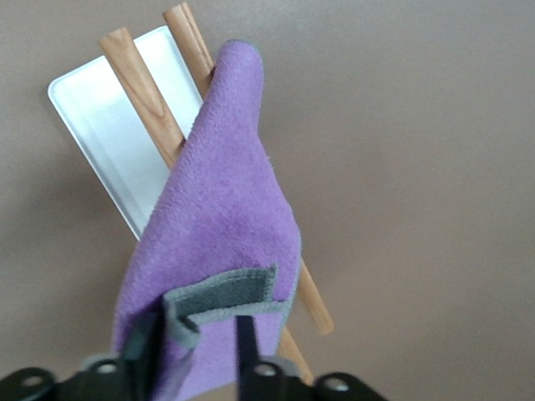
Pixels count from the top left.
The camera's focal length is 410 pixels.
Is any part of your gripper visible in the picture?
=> Yes, it is.
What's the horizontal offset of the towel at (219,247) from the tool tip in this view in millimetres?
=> 9mm to the right.
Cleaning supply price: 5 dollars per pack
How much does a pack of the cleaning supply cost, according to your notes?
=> A pack costs 5 dollars.
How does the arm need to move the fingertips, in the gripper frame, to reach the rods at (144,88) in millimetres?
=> 25mm to the left, 110mm up and 31mm forward.
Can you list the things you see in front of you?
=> I see a purple cloth with a grey edge, two wooden rods, a white tray and my black gripper on a plain brownish surface.
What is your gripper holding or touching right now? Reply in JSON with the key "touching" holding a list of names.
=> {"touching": ["purple cloth"]}
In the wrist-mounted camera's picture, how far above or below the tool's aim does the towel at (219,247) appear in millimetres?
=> 42mm up.
